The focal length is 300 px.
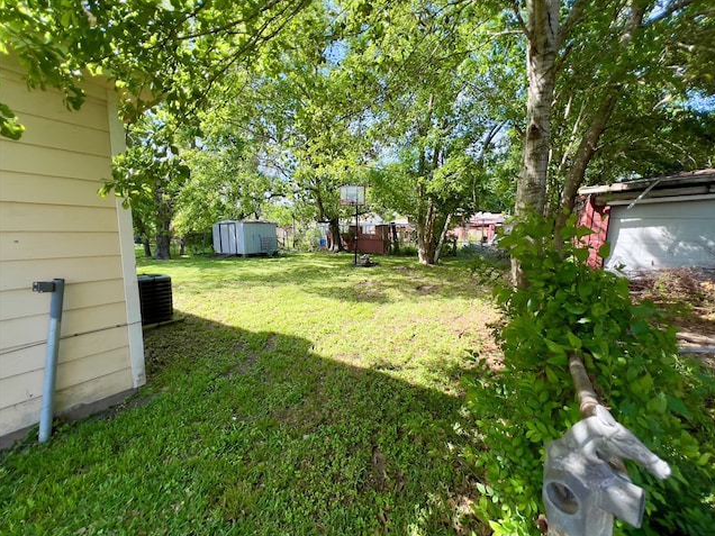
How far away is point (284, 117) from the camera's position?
1236 cm

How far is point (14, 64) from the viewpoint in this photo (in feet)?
6.38

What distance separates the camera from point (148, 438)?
208cm

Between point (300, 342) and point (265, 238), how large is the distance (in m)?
12.0

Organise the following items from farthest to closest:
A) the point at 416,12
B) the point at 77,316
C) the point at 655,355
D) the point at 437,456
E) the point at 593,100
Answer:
1. the point at 593,100
2. the point at 416,12
3. the point at 77,316
4. the point at 437,456
5. the point at 655,355

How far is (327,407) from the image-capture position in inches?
98.1

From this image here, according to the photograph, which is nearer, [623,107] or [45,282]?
[45,282]

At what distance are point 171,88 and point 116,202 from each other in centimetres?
113

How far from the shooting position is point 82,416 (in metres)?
2.31

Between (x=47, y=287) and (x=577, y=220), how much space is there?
318 centimetres

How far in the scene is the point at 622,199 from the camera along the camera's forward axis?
6.99 m

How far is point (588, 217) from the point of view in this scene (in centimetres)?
778

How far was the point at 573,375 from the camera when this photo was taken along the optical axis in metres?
0.89

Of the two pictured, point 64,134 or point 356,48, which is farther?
point 356,48

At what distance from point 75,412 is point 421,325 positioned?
3.82m

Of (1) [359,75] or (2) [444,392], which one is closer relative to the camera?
(2) [444,392]

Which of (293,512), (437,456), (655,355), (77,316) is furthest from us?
(77,316)

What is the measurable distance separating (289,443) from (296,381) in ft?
2.73

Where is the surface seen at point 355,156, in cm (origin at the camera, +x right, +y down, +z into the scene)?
(-2, -144, 385)

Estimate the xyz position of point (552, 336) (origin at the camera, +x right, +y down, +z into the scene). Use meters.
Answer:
(0.67, 0.24, 1.03)

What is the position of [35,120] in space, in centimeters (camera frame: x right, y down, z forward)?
(-222, -101, 205)

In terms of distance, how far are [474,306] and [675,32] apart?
4012 mm

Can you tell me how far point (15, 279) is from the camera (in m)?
2.02
